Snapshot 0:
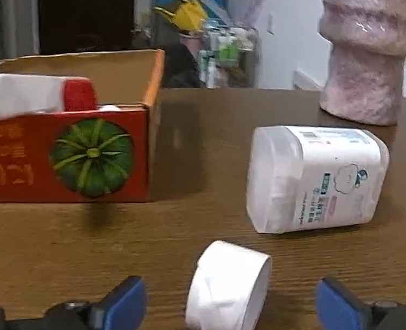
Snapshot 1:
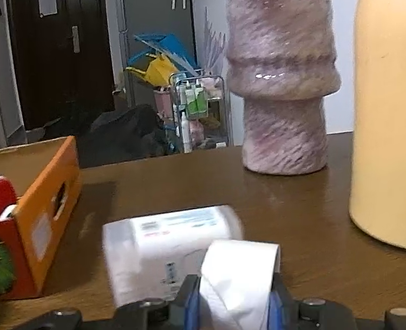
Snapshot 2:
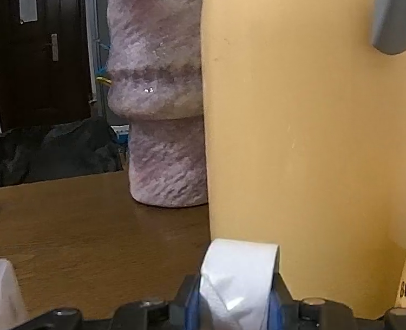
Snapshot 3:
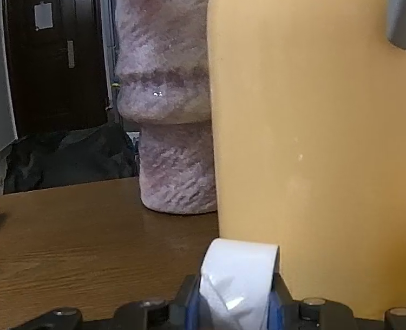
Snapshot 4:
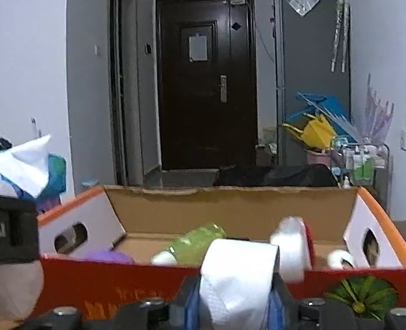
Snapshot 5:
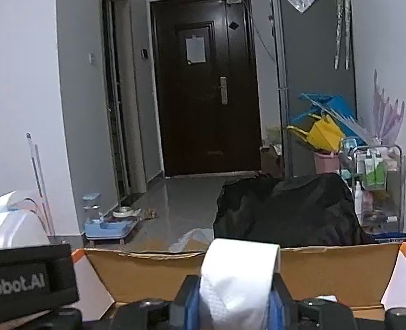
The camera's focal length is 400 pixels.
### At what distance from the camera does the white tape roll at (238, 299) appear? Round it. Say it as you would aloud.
five inches

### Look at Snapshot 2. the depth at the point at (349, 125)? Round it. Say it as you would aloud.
seven inches

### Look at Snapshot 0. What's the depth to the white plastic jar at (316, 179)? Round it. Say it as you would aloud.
nine inches

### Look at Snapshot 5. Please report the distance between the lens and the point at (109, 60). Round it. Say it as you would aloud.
one hundred forty-three inches

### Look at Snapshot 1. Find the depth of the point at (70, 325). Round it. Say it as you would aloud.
three inches

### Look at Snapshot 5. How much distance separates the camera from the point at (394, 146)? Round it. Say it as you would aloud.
sixty-nine inches

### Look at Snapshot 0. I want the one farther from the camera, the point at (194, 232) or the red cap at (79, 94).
the red cap at (79, 94)

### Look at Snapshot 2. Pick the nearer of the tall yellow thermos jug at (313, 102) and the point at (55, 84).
the tall yellow thermos jug at (313, 102)

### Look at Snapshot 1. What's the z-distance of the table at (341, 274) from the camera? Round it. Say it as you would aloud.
eleven inches

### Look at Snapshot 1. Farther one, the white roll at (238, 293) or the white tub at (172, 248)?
the white tub

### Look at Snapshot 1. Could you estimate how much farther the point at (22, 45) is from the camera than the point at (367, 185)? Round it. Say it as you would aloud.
one hundred fifty-six inches

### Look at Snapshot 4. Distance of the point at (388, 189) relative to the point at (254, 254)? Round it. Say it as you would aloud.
seventy-nine inches

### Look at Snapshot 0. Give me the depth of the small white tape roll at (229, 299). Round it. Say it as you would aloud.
six inches

